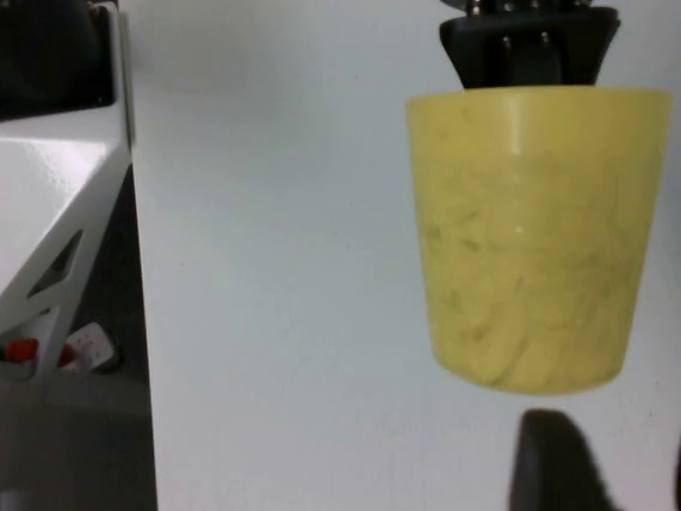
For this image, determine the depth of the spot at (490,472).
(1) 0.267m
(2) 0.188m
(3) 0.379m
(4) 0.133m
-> 3
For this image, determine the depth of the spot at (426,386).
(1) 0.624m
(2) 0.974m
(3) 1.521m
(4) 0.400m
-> 4
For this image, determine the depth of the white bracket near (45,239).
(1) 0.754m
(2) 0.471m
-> 2
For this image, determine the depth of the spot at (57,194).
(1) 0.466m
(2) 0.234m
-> 1
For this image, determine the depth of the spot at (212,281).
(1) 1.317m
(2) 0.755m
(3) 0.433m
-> 3
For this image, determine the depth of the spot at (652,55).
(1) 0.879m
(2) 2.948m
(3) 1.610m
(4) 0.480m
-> 4
